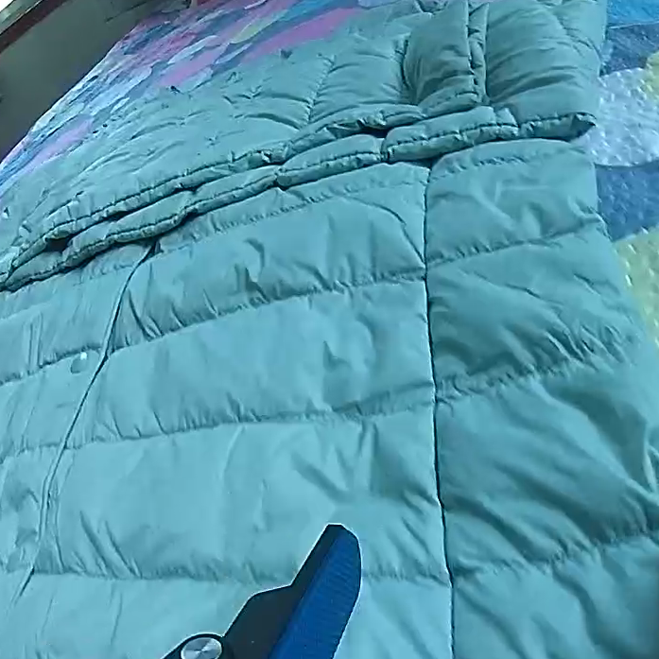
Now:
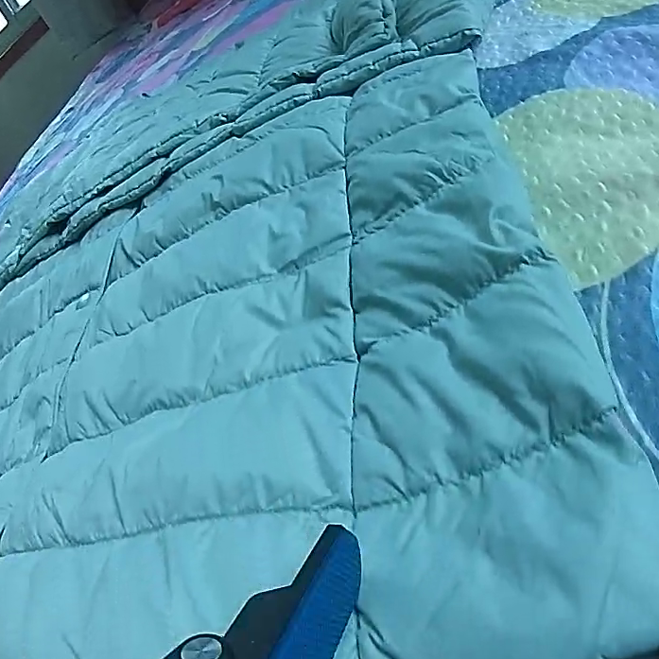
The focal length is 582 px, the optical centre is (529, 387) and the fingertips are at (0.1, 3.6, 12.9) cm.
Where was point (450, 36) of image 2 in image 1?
[559, 117]
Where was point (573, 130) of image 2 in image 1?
out of view
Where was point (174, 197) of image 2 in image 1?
[199, 252]
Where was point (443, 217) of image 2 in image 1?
[572, 414]
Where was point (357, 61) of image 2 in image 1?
[440, 124]
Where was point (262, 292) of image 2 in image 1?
[315, 441]
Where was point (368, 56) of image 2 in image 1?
[453, 119]
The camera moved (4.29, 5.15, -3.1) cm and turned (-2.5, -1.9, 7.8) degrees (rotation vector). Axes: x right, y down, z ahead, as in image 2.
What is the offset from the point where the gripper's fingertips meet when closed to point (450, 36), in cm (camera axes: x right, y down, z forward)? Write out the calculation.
In image 1: (559, 117)
Lens distortion: too large to triangulate
Estimated depth ~ 25.1 cm
Right of the camera ~ -3.9 cm
Down from the camera ~ -17.5 cm
Offset = (right, down, depth) - fingertips = (-3.9, -17.5, 25.1) - (0.1, 3.6, 12.9) = (-4.0, -21.1, 12.2) cm
Between the fingers? no
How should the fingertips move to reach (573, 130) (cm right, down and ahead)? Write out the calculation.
In image 1: out of view, so can't triangulate
Estimated depth ~ 20.7 cm
Right of the camera ~ 1.7 cm
Down from the camera ~ -9.8 cm
Offset = (right, down, depth) - fingertips = (1.7, -9.8, 20.7) - (0.1, 3.6, 12.9) = (1.6, -13.4, 7.8) cm
Between the fingers? no
